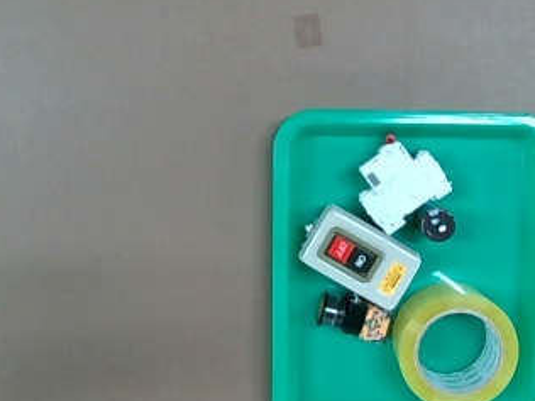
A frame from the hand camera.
1. With the gripper camera fixed, should the tape be shifted right or left to centre it horizontally?
Left.
2. Is the gripper opening of 3 inches too narrow to fit around the tape?
Yes.
